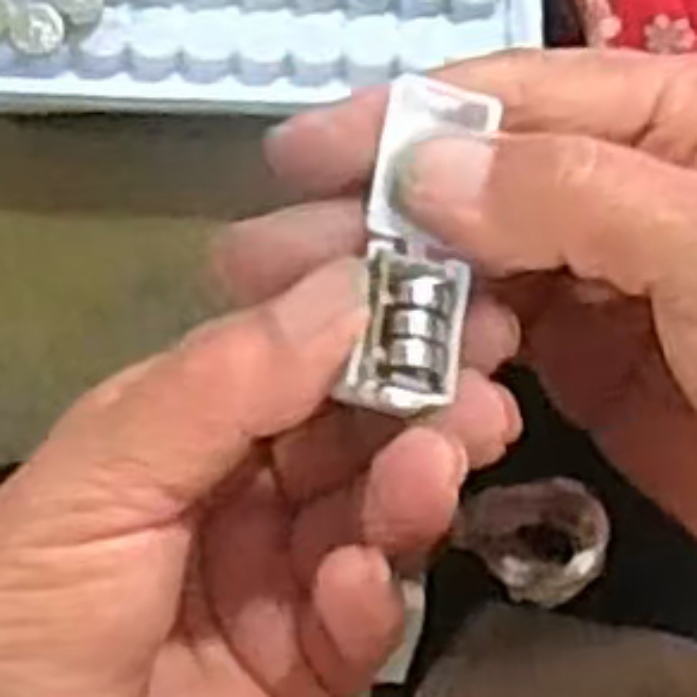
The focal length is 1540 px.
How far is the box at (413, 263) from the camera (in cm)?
25.4
